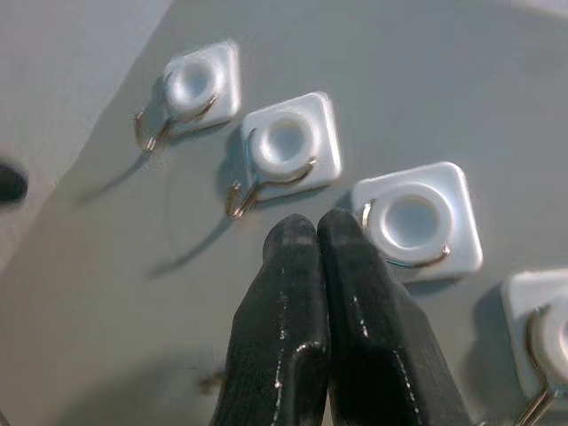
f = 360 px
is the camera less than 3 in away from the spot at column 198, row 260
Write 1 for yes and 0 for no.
0
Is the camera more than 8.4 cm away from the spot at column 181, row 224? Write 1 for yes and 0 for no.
1
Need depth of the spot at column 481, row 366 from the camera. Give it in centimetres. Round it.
12
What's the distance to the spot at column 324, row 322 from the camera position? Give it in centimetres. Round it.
6
